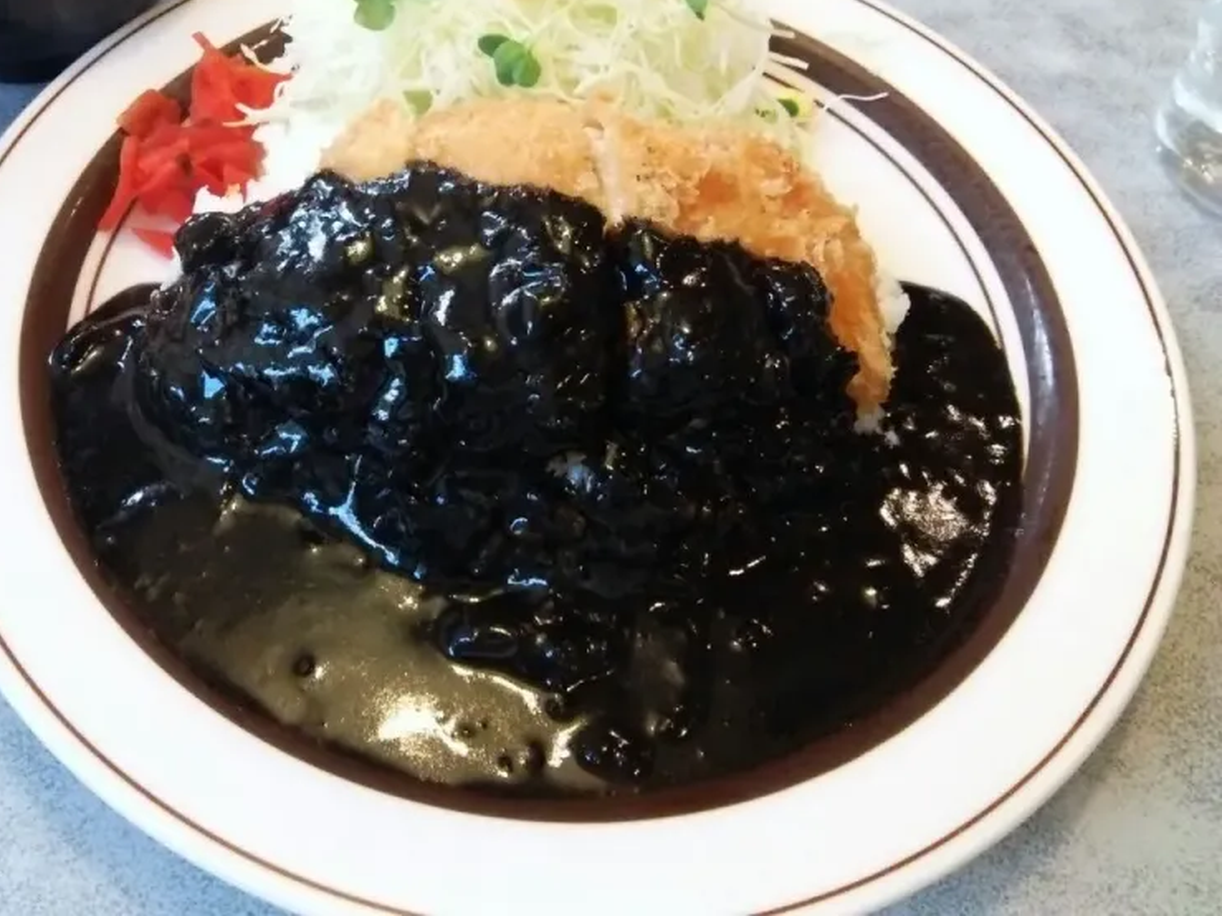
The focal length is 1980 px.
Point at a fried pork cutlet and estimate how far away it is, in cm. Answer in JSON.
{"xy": [652, 194], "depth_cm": 40.6}
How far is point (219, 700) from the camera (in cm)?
37.9
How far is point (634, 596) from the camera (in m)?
0.398
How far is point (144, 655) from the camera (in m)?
0.380
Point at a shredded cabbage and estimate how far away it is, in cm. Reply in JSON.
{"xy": [533, 2], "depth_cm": 46.8}
